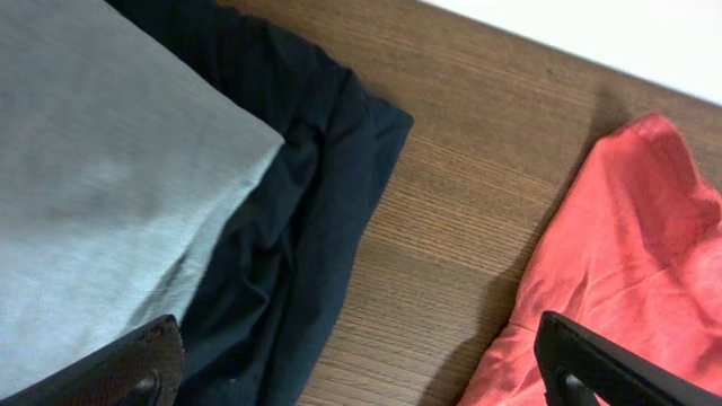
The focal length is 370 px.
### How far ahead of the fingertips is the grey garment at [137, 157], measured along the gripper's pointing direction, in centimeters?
5.5

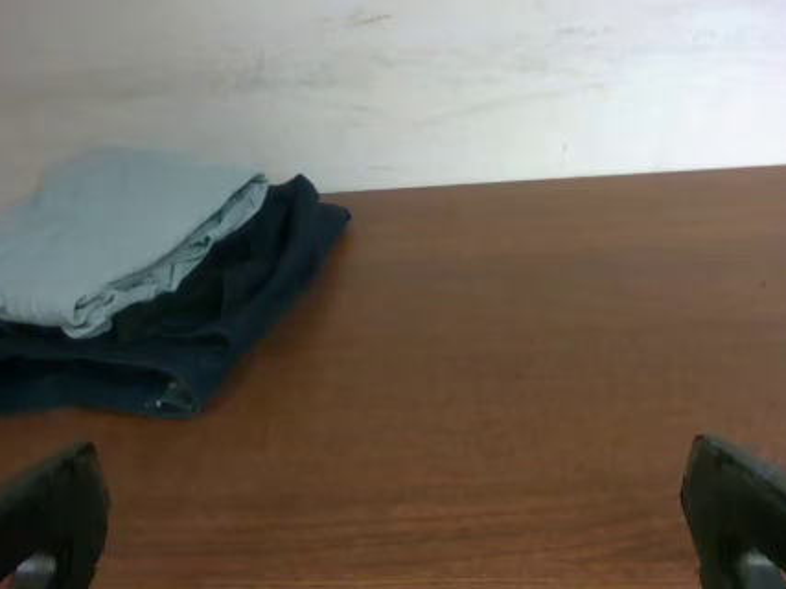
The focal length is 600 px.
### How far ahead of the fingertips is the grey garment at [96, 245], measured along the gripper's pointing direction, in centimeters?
30.4

